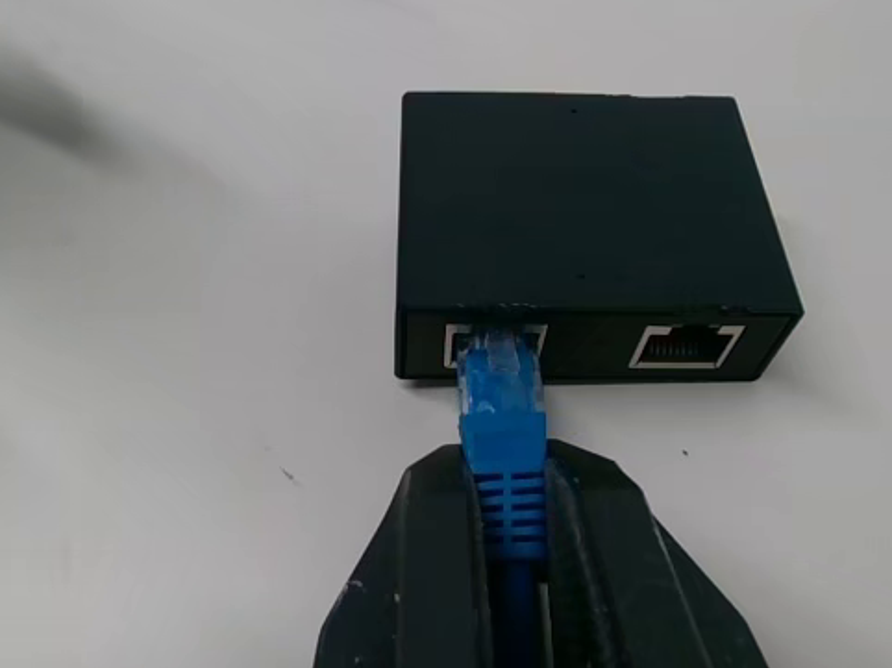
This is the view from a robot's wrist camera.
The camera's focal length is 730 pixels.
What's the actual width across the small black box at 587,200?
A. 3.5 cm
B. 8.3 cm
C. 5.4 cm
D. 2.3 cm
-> C. 5.4 cm
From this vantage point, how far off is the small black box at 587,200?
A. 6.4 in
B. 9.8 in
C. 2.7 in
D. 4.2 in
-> D. 4.2 in
